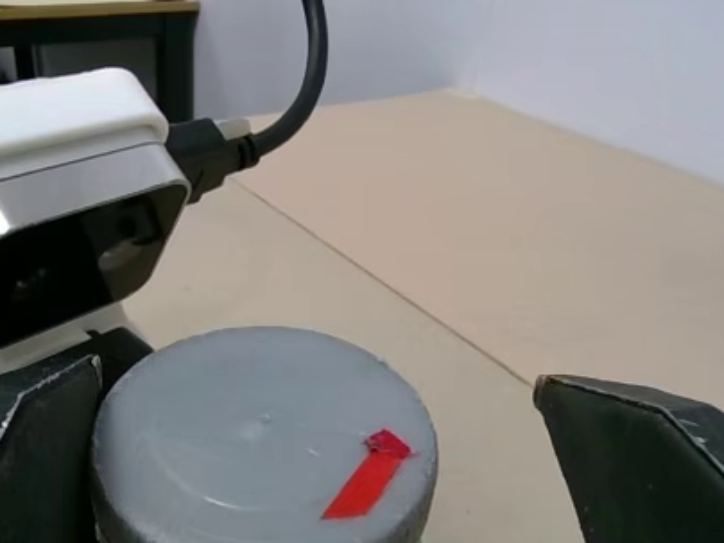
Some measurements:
between the lid at (262, 491) and the spot at (115, 95) which is further from camera
Options: the lid at (262, 491) | the spot at (115, 95)
the spot at (115, 95)

How far apart are the spot at (115, 95) and the spot at (6, 518) in real space, point to point?
Options: 5.6 centimetres | 8.6 centimetres | 3.6 centimetres
8.6 centimetres

Verify: the spot at (6, 518) has smaller depth from the camera than the spot at (149, 439).
Options: Yes | No
Yes

How much greater is the camera distance to the spot at (318, 86) than to the spot at (409, 420)?
Options: 7.9 centimetres | 12.1 centimetres
7.9 centimetres

How far from the lid at (262, 491) is the spot at (169, 160)?
Options: 3.7 centimetres | 6.6 centimetres
6.6 centimetres

